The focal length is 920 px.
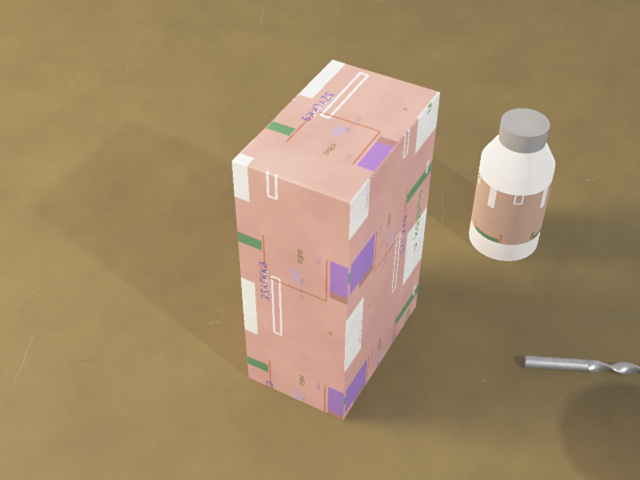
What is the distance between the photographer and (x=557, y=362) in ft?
1.807

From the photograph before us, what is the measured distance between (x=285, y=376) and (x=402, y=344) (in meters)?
0.083

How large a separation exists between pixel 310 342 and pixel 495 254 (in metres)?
0.182

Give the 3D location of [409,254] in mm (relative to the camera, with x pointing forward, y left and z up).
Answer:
(534, -52, -8)

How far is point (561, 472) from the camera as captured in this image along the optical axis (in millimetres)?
504

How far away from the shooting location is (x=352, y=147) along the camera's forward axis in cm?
44.4

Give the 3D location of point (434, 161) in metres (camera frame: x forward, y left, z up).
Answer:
(0.702, -0.087, 0.060)

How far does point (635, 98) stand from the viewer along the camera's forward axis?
0.765 m

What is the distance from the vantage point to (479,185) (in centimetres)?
60.3

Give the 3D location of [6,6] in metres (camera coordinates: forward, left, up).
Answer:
(0.870, 0.296, 0.221)

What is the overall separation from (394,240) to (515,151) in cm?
12.4

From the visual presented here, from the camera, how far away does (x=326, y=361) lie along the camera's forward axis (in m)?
0.499

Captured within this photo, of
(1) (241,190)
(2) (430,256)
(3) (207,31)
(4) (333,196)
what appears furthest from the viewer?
(3) (207,31)

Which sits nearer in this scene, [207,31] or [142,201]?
[142,201]

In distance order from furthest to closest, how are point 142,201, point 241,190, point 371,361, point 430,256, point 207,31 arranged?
point 207,31 > point 142,201 > point 430,256 > point 371,361 > point 241,190

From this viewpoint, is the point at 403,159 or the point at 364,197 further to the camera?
the point at 403,159

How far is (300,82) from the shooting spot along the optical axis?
77.9cm

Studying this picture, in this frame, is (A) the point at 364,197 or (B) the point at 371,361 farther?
(B) the point at 371,361

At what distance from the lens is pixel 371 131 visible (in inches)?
17.84

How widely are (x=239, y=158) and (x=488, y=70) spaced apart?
0.416m

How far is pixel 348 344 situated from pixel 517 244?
181mm

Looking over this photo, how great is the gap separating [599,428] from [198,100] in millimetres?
415

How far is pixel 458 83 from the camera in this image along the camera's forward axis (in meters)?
0.779
